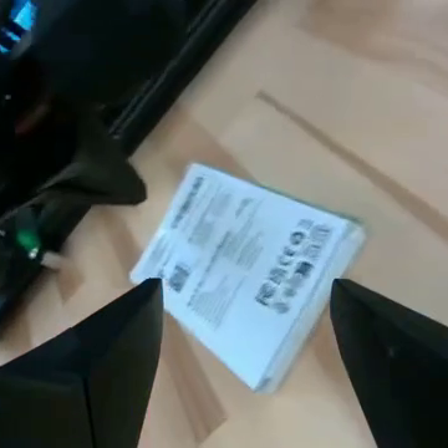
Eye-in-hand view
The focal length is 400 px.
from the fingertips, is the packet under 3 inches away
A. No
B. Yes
A
